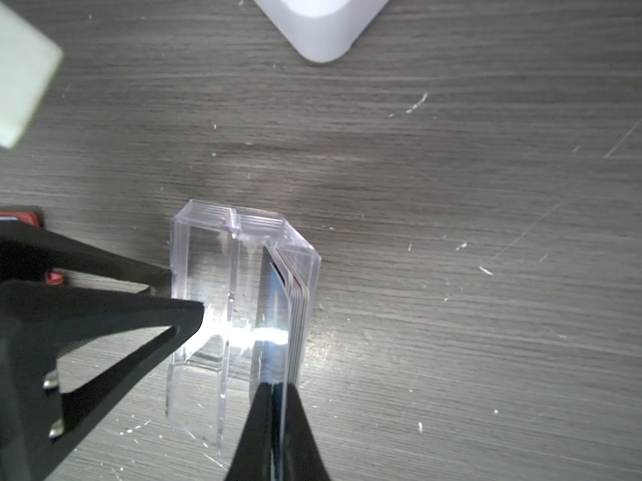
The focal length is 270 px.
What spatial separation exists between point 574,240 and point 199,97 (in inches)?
8.01

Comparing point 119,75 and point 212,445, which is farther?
point 212,445

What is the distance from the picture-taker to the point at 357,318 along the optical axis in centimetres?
16.3

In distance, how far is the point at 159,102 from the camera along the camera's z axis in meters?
0.15

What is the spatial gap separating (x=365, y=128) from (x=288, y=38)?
0.06 m

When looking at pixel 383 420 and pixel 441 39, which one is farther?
pixel 383 420

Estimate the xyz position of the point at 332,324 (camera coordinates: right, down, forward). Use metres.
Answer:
(0.006, 0.047, 0.164)

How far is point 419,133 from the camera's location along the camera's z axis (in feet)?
0.46

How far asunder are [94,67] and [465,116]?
20.6cm

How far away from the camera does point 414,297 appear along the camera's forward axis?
158 millimetres

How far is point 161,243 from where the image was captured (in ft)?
0.53

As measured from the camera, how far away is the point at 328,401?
0.574 feet

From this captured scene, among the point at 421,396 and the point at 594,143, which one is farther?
the point at 421,396

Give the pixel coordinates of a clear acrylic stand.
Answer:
(204, 271)

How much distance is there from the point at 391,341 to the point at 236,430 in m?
0.12

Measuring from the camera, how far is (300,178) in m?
0.15

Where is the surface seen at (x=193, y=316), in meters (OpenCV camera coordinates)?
(-0.063, 0.034, 0.124)

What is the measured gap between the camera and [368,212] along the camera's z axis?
0.493ft
